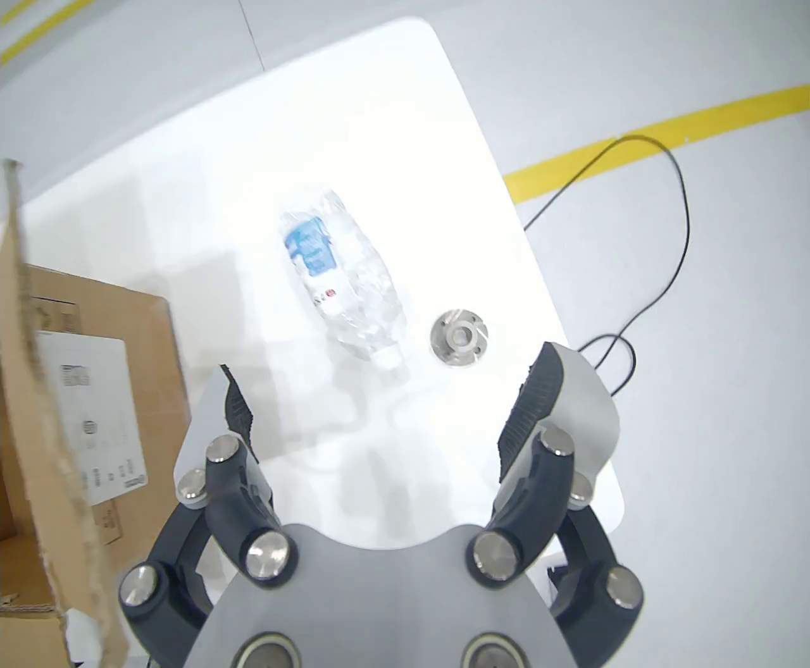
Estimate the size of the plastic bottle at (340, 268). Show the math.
Real size: about 21.8 cm
Edges: (297, 192), (396, 367)
Size in pixels = sqrt((396 - 297)^2 + (367 - 192)^2) = 201 px
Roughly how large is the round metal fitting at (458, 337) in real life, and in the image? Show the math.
Real size: about 5.7 cm
Edges: (430, 337), (488, 337)
Size in pixels = 488 - 430 = 58 px
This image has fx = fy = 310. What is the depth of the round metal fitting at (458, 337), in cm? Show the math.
Distance = focal length * real size / size in pixels = 310 * 5.7 / 58 = 30.5 cm
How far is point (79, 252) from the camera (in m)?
0.352
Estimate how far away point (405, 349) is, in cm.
31.4
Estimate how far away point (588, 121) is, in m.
0.869
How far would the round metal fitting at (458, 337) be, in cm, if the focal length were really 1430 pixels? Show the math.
Distance = focal length * real size / size in pixels = 1430 * 5.7 / 58 = 140.5 cm
